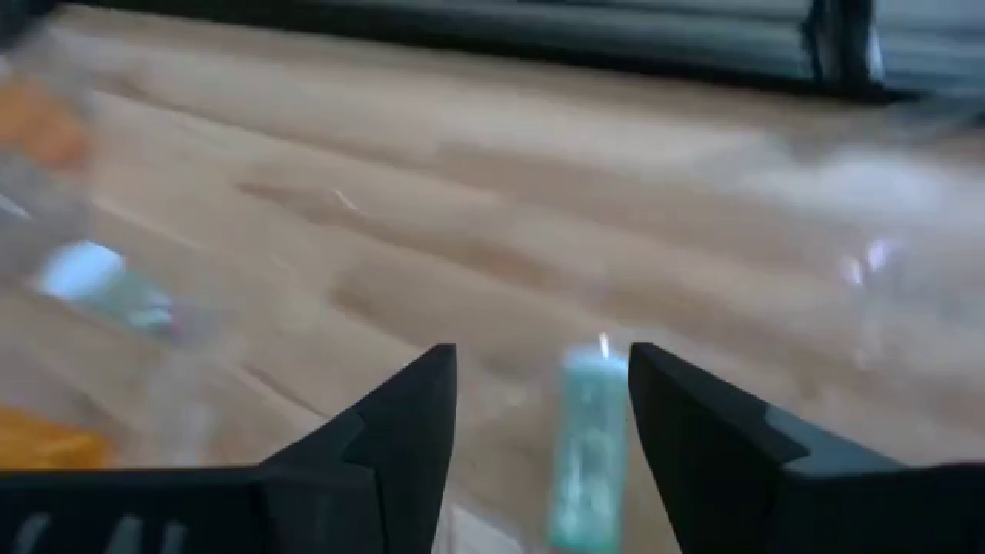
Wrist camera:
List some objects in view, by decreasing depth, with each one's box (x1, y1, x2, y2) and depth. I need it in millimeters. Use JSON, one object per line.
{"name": "orange object", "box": [0, 77, 91, 169], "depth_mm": 355}
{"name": "clear plastic bag", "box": [0, 26, 217, 469], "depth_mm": 264}
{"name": "orange object", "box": [0, 408, 109, 469], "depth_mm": 224}
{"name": "green tube", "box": [549, 342, 628, 554], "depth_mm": 179}

